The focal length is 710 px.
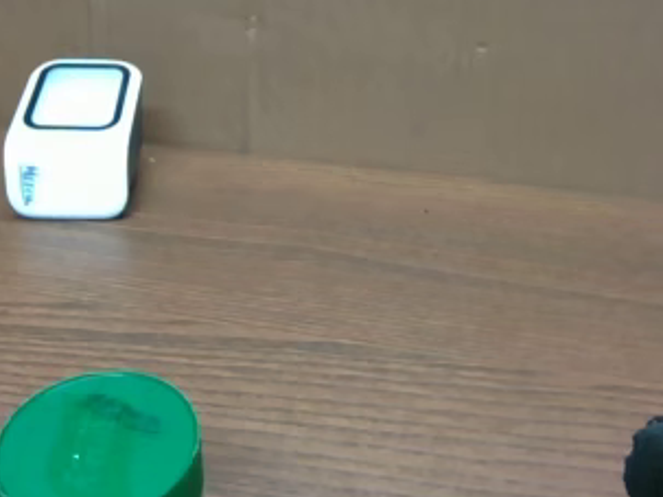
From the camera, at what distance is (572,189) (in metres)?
0.623

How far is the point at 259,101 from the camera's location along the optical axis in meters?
0.625

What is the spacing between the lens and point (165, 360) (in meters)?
0.393

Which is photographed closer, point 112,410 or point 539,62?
point 112,410

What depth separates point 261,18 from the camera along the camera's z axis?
588mm

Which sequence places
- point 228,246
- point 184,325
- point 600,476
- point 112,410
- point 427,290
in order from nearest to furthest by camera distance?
point 112,410 < point 600,476 < point 184,325 < point 427,290 < point 228,246

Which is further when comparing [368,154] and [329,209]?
[368,154]

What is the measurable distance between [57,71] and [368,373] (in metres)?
0.353

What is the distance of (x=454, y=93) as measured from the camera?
1.955 ft

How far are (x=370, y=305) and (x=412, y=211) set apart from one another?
0.138 m

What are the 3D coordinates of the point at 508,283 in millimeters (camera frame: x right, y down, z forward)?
(118, 22, 485)

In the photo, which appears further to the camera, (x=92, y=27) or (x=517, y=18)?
(x=92, y=27)

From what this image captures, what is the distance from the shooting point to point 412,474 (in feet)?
1.107

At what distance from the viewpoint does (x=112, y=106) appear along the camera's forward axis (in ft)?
1.730

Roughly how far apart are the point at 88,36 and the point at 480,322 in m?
0.428

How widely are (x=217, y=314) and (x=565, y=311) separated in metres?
0.217

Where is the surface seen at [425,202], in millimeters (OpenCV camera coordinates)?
(76, -38, 580)

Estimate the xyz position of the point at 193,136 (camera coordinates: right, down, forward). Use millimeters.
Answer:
(-129, -105, 652)

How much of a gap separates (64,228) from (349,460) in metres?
0.286

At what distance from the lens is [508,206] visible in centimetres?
58.5

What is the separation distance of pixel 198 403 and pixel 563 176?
39.3 cm

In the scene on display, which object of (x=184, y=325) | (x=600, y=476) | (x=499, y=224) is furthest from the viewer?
(x=499, y=224)

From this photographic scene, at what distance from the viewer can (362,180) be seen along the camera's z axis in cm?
61.1
